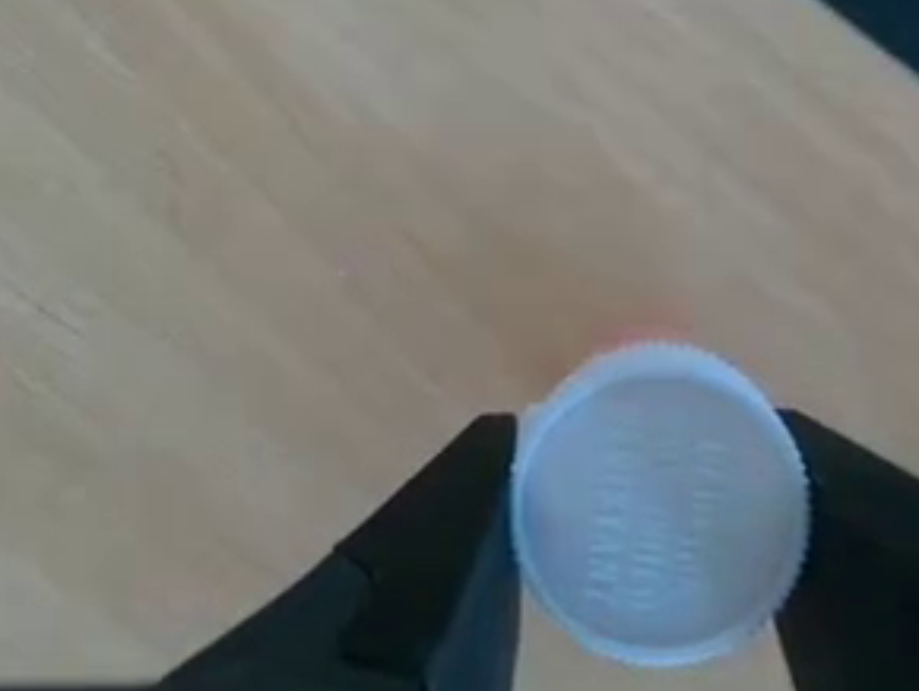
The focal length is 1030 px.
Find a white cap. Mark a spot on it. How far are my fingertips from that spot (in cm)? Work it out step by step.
Where the fingertips would meet: at (641, 463), depth ≈ 10.9 cm
White cap: at (657, 461), depth ≈ 8.9 cm
Forward = object depth − fingertip depth = 8.9 − 10.9 = -2.0 cm
Right of the fingertips ≈ -0.1 cm
Down from the fingertips ≈ -0.4 cm
Distance = √(forward² + right² + down²) = √((-2.0)² + (-0.1)² + (-0.4)²) = 2.0 cm
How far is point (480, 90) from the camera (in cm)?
14.9
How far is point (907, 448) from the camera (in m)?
0.15
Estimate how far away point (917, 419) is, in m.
0.15
